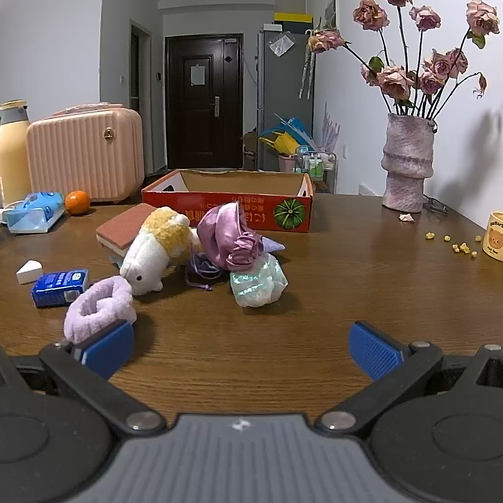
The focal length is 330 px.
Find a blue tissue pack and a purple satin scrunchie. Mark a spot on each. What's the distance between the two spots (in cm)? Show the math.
Blue tissue pack: pixel (54, 290), depth ≈ 37.2 cm
Purple satin scrunchie: pixel (230, 243), depth ≈ 38.4 cm
Difference in the image plane ≈ 23.3 cm
Depth difference = 38.4 - 37.2 = 1.2 cm
Straight-line distance = √(difference in the image plane² + depth difference²) = √(23.3² + 1.2²) = 23.3 cm
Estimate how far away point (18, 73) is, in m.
2.440
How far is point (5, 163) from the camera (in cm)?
73.7
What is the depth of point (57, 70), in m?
2.475
